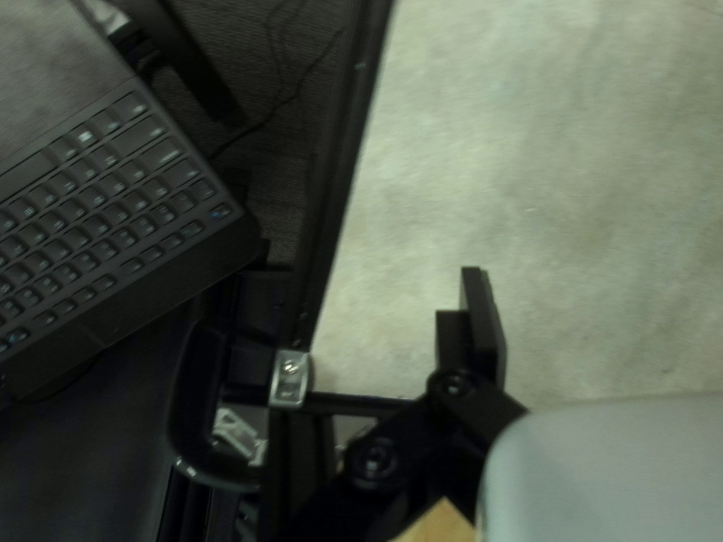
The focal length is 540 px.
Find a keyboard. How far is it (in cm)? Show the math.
Pixel: (111, 198)
Endpoints: (7, 168), (113, 340)
Span in the image = sqrt((113 - 7)^2 + (340 - 168)^2) = 202 px
Real span: about 17.0 cm
Depth = focal length * real span / span in the image = 540 * 17.0 / 202 = 45.4 cm
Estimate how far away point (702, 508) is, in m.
0.065
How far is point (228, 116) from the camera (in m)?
1.099
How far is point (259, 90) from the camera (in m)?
1.091
